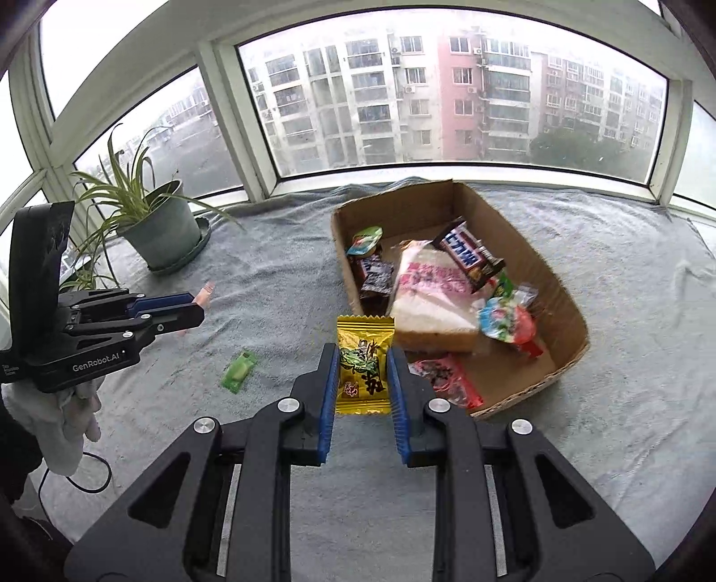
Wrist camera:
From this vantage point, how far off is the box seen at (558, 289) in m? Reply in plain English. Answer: From the lens, the box seen at (558, 289) is about 0.193 m away.
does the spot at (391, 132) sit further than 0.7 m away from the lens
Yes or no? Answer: No
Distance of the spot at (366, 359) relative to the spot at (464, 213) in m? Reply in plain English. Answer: The spot at (464, 213) and the spot at (366, 359) sit about 0.276 m from each other.
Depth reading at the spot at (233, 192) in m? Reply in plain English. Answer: The photo places the spot at (233, 192) at a depth of 0.516 m.
